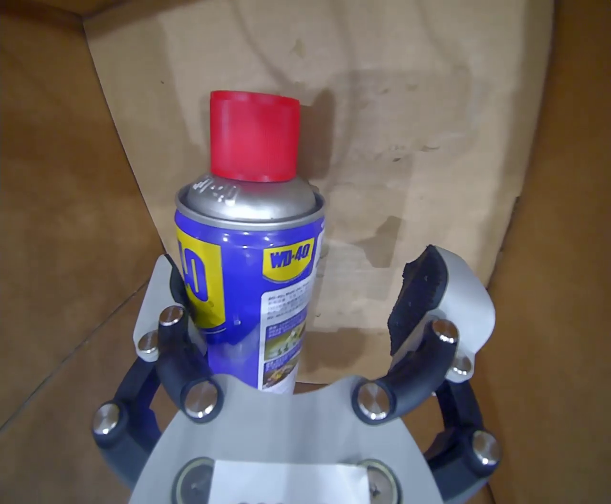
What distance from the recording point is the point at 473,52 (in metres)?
0.085

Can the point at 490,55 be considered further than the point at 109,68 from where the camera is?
No

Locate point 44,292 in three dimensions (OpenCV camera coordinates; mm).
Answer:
(-105, 19, 89)

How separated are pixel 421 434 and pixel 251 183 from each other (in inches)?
8.34

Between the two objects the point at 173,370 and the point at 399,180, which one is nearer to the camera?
the point at 173,370

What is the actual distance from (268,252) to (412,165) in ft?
0.290

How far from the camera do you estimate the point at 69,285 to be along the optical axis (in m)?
0.099

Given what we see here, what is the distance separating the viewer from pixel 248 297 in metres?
0.080

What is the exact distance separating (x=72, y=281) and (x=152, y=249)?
51mm

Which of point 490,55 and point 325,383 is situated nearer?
point 490,55

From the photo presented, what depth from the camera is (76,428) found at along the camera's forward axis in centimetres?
9.5

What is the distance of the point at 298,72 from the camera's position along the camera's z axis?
9.9 cm

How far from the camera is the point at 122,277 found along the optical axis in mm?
127

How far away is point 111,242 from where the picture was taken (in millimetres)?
121

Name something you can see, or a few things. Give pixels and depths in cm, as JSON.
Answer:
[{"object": "red cap", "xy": [255, 136], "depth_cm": 7.3}]

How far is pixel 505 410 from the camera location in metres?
0.125

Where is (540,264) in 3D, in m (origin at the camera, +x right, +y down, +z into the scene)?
(0.119, 0.008, 0.101)

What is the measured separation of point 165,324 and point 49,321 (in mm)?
59
